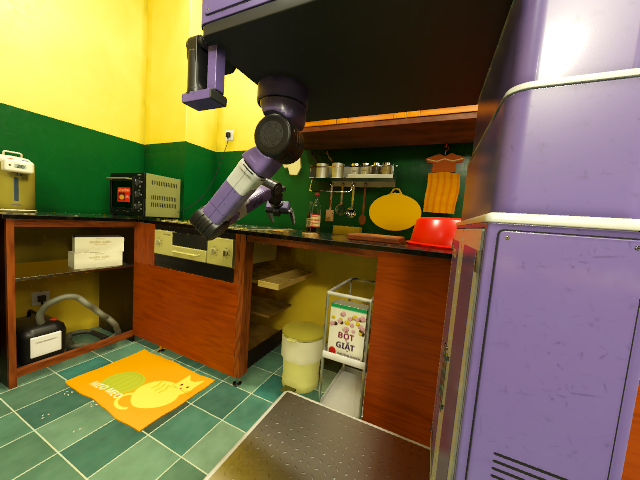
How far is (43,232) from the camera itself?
62.20 inches

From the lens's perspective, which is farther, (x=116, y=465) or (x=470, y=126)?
(x=470, y=126)

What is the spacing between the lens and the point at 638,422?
2.332 ft

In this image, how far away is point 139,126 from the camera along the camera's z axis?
2015 millimetres

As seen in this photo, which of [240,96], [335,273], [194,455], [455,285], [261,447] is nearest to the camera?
[455,285]

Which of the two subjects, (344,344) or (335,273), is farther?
(335,273)

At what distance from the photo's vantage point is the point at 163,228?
1.532 m

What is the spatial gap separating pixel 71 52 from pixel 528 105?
8.202 ft

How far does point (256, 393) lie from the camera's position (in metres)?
1.311

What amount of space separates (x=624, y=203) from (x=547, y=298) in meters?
0.139

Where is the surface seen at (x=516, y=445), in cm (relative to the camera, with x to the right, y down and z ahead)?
(26.3, 27.5, 33.4)

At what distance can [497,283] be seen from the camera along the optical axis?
13.22 inches

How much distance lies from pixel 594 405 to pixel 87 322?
258.5 cm

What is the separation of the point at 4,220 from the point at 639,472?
2.523 m

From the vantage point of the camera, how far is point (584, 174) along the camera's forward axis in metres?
0.307

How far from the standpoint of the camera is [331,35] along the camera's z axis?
0.514 meters

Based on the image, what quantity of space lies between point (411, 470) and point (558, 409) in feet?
2.191

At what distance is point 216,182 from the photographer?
7.001 feet

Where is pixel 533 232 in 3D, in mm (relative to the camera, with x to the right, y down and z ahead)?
(274, -10, 320)

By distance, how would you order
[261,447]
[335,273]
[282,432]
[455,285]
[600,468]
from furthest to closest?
[335,273] → [282,432] → [261,447] → [455,285] → [600,468]

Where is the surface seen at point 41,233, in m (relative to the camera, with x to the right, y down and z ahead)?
(-1.755, -0.041, 1.572)

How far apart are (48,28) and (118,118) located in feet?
1.753

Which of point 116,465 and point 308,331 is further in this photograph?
point 308,331
